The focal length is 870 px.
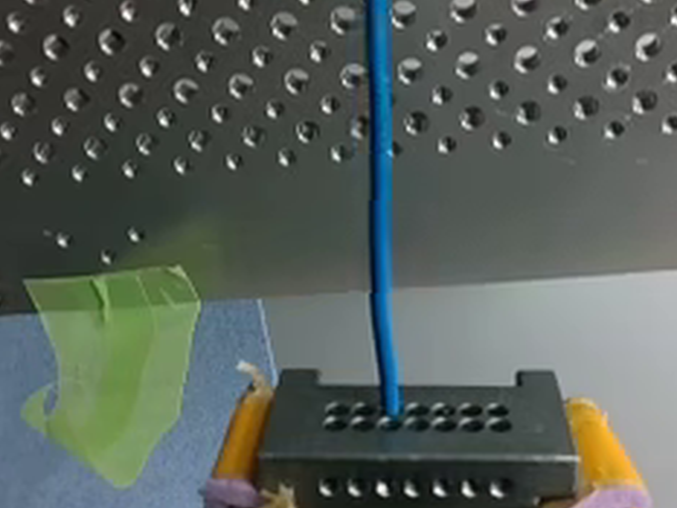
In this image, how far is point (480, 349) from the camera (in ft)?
1.844

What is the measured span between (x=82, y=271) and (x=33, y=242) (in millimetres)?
22

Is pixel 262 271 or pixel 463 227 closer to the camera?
pixel 463 227

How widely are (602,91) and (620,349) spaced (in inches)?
11.23

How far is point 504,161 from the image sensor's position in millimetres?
324

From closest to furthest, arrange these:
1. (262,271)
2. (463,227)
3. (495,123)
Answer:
(495,123), (463,227), (262,271)

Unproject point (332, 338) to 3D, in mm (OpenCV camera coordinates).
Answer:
(-4, 51, 531)

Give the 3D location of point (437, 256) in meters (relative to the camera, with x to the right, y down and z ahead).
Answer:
(0.040, 0.001, 0.354)

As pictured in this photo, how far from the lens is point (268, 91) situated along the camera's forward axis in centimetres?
31.6

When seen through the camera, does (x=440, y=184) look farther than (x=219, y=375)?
No

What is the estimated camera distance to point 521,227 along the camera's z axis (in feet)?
1.119

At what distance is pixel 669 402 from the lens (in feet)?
1.842

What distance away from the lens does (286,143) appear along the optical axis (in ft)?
1.077

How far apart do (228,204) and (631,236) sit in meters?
0.160

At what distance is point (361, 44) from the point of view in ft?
0.990

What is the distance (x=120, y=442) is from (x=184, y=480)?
161 mm

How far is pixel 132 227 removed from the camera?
0.360 metres

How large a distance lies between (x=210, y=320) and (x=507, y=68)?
0.759ft

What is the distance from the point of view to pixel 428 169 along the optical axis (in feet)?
1.081

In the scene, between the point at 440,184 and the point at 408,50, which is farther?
the point at 440,184

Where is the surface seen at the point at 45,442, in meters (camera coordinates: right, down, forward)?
(-0.162, 0.105, 0.496)

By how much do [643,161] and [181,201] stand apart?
0.581ft

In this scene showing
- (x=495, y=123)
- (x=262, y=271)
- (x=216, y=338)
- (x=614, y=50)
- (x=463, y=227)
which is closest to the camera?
(x=614, y=50)
